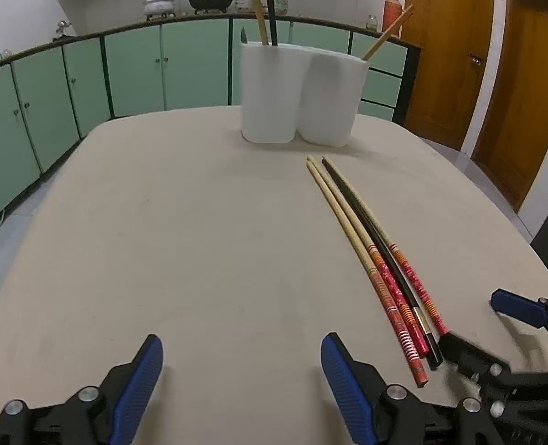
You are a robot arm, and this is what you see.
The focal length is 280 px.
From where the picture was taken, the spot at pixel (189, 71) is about 1.61 m away.
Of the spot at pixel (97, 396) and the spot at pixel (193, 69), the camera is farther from the spot at pixel (193, 69).
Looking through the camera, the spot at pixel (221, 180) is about 0.26 m away.
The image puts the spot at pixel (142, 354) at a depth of 0.09 m.
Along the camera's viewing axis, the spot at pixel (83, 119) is 1.45 m out.
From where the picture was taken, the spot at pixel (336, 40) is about 1.43 m away.
